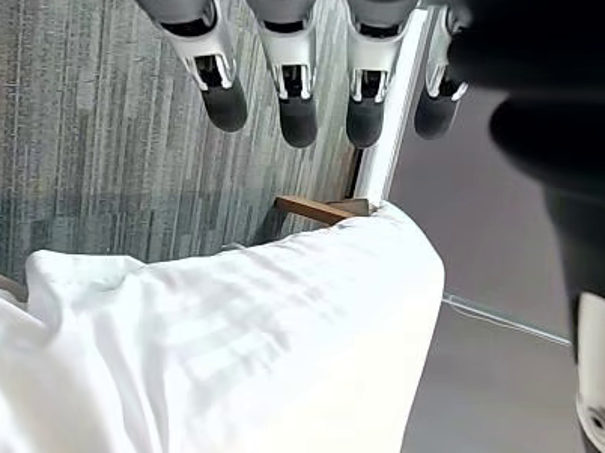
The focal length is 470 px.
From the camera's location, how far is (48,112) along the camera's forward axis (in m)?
0.830

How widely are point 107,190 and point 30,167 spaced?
0.475 ft

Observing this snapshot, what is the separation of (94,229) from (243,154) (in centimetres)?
43.2

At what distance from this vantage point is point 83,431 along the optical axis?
34.7cm

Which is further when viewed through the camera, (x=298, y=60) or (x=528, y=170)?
(x=298, y=60)

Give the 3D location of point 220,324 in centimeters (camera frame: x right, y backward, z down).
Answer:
(-8.5, -50.7, 10.3)

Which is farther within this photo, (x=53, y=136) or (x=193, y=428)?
(x=53, y=136)

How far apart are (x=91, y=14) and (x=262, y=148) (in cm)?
54.9

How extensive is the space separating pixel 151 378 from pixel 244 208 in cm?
93.4

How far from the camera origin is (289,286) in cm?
64.4

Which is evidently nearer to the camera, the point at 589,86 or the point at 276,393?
the point at 589,86

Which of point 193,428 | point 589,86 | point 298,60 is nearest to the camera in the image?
point 589,86

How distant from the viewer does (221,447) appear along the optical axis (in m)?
0.407

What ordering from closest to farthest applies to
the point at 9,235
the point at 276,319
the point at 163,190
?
the point at 276,319 < the point at 9,235 < the point at 163,190

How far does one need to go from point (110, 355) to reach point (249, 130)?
36.24 inches

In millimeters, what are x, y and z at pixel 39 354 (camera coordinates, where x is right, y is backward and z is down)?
(-193, -378, 96)

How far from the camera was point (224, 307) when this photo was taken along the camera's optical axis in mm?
535

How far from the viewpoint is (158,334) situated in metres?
0.450

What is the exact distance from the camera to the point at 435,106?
15.3 cm

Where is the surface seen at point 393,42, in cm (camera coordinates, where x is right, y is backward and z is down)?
(2.7, -13.8, -5.5)

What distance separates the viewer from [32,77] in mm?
799

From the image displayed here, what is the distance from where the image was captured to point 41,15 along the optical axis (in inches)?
31.13

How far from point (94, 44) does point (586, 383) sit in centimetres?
93.8
